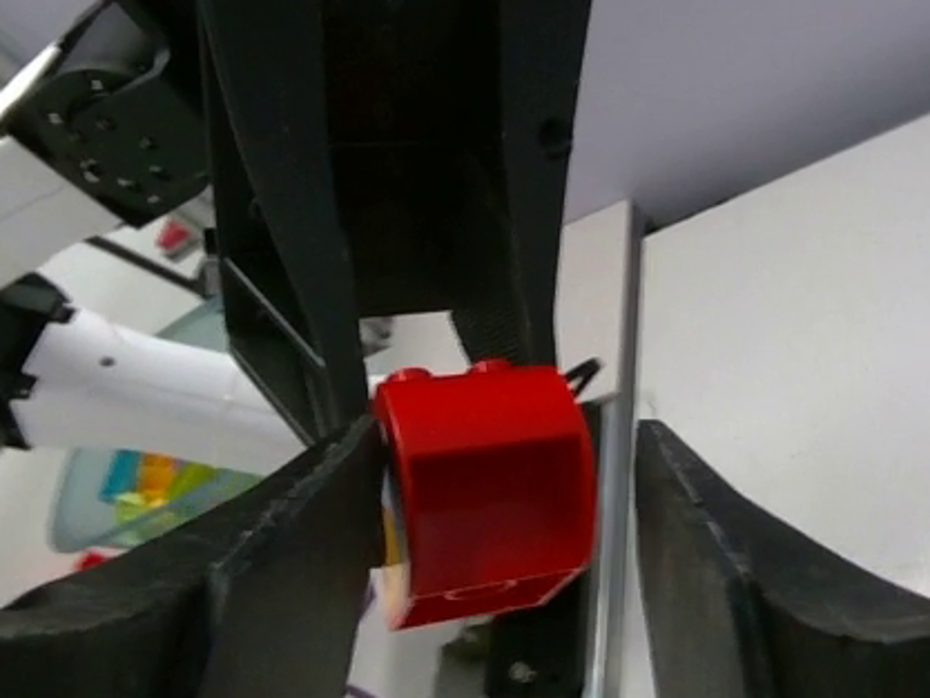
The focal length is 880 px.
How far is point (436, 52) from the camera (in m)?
0.191
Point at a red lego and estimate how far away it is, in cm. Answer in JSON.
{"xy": [491, 453], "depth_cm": 14.2}
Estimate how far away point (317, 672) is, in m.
0.106
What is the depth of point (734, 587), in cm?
7.7
